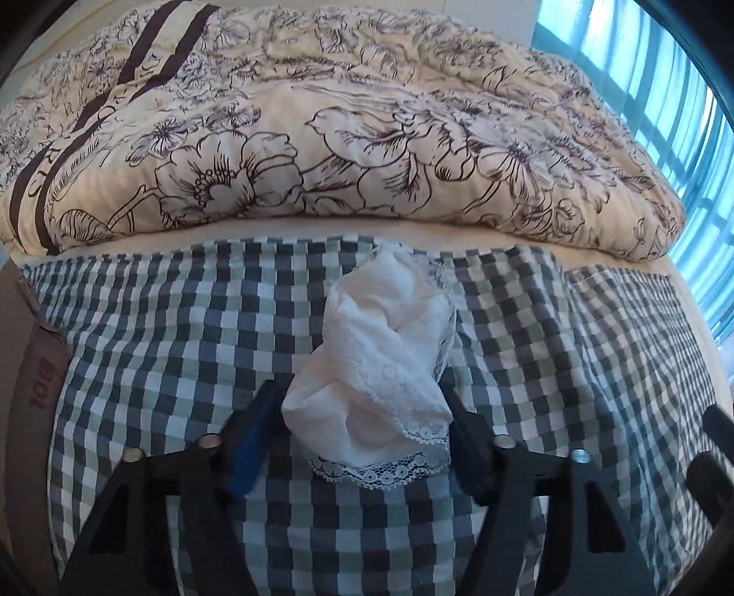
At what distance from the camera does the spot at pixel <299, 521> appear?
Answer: Maybe 0.083 m.
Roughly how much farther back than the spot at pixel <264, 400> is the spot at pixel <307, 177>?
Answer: My estimate is 0.067 m.
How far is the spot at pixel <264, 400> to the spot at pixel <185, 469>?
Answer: About 0.038 m apart.
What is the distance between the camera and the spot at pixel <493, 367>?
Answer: 0.128 m, roughly.
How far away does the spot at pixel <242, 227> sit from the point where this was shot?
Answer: Estimated at 0.168 m.
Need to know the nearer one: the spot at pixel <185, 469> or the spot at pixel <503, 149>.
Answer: Should be the spot at pixel <185, 469>.
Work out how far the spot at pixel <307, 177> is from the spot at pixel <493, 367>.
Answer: They're about 0.151 m apart.
